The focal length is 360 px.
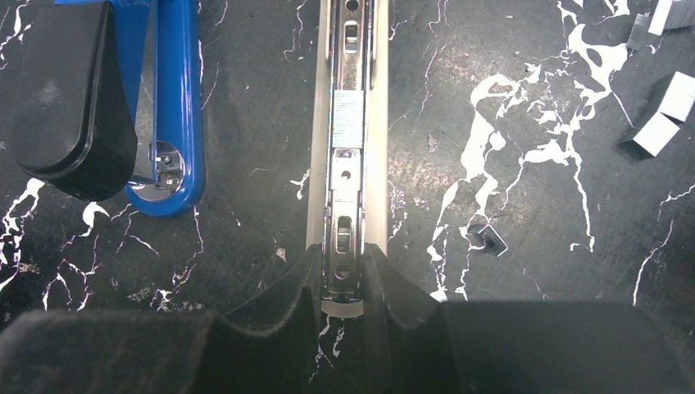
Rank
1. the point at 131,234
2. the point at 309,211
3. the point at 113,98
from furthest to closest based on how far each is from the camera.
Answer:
1. the point at 131,234
2. the point at 309,211
3. the point at 113,98

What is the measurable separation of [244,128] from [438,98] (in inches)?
3.70

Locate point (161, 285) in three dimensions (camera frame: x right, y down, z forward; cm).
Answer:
(-9.1, 4.1, 17.1)

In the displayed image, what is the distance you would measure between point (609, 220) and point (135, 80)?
0.679ft

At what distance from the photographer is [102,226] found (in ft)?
0.572

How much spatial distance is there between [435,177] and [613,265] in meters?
0.088

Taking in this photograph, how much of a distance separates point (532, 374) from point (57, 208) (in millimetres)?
218

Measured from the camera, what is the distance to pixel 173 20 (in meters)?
0.166

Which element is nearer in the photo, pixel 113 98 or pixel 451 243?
pixel 113 98

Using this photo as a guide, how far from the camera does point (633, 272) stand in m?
0.156

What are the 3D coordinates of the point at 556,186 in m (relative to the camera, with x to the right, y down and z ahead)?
(0.095, -0.006, 0.161)

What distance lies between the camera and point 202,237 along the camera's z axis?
0.560 feet

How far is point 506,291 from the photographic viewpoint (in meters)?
0.160

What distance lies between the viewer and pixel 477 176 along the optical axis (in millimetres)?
163

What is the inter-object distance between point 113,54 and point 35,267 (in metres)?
0.126

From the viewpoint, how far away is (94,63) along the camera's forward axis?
0.114m

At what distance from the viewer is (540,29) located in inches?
6.50

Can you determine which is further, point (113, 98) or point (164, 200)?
point (164, 200)

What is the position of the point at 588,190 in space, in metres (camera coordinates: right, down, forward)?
(0.109, -0.005, 0.160)

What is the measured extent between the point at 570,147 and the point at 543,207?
0.099ft

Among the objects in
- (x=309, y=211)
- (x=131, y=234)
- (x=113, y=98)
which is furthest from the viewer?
(x=131, y=234)

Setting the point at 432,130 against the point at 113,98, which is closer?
the point at 113,98

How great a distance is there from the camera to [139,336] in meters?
0.035
